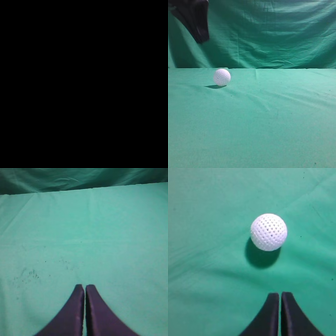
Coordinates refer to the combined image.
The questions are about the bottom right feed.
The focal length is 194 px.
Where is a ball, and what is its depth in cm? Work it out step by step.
Position in the image: (269, 232)
Opposite edges: (269, 213), (269, 251)
Apparent span = 251 - 213 = 38 px
Actual span ≈ 4.0 cm
Distance from the camera = focal length × actual span / apparent span = 194 × 4.0 / 38 = 20.4 cm
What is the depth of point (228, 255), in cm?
23.2
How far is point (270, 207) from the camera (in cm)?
23.9
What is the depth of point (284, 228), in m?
0.205
